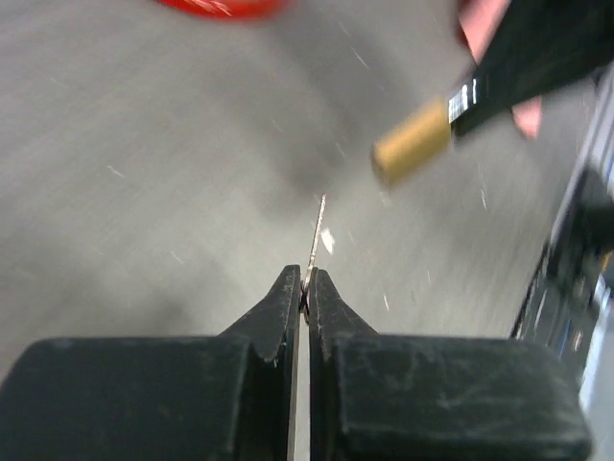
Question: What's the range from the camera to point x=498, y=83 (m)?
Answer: 0.182 meters

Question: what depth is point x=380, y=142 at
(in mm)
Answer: 292 millimeters

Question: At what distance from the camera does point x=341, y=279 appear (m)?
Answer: 0.250 meters

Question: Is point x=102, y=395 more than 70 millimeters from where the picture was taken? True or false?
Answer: false

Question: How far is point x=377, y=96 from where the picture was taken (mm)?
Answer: 300 millimeters

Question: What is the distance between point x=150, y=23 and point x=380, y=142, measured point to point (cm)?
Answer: 17.4 centimeters

